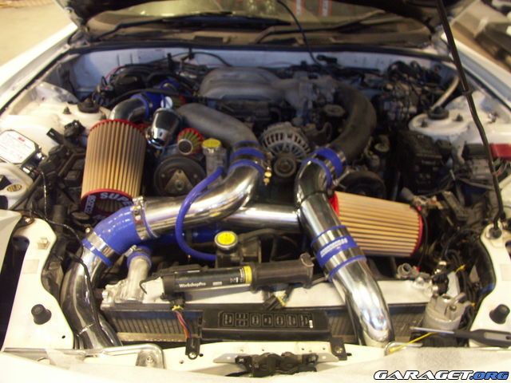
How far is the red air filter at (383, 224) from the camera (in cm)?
103.0
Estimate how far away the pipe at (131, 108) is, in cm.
115.5
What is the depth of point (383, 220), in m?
0.96
